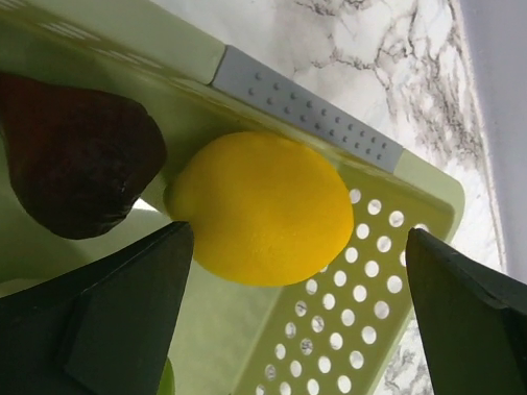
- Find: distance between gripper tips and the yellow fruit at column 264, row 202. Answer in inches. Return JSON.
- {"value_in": 0.7}
